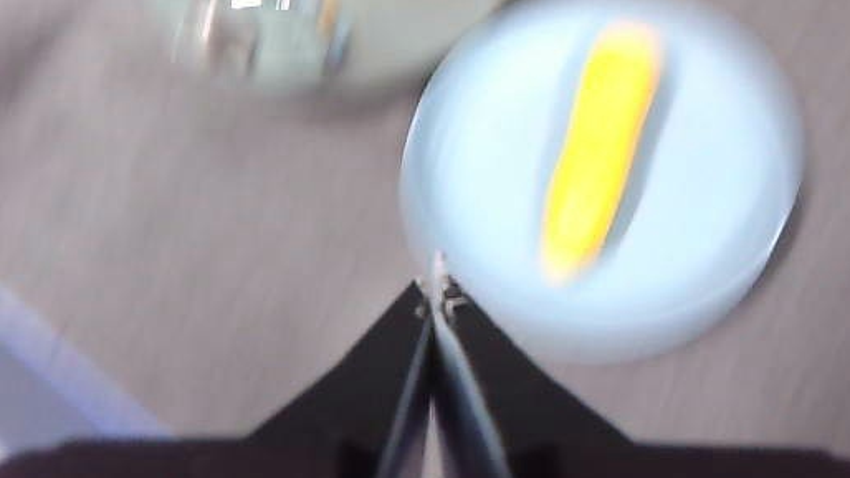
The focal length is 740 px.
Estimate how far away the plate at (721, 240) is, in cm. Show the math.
Actual size: about 20.4 cm
Edge pixels: (460, 44), (750, 287)
Size in the image = sqrt((750 - 460)^2 + (287 - 44)^2) = 378 px
Depth = focal length * actual size / size in the image = 740 * 20.4 / 378 = 39.9 cm
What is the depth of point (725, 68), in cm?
41.2
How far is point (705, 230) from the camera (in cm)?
37.8
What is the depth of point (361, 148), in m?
0.445
